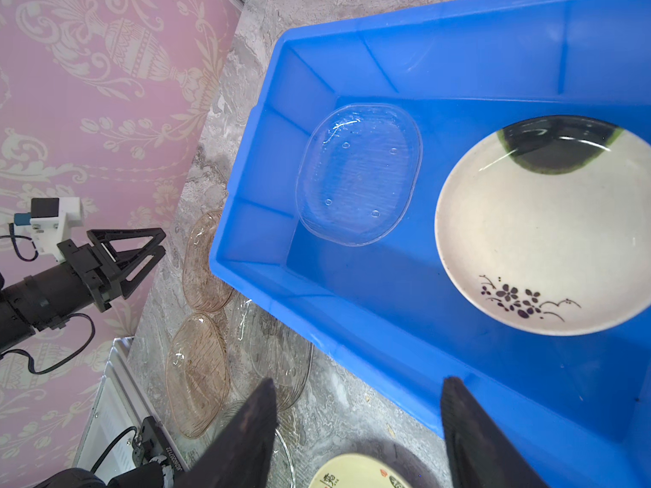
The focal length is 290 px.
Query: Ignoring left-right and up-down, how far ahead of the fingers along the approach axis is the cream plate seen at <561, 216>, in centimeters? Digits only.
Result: 13.5
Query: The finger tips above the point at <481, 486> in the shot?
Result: yes
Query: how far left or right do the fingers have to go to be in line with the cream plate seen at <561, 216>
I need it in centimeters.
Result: right: 15.2
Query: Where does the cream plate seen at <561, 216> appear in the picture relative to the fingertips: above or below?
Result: above
